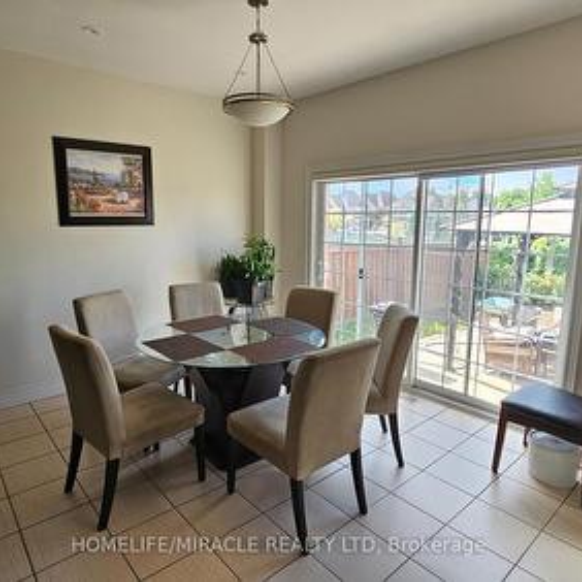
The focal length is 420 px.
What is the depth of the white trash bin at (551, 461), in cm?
232.1
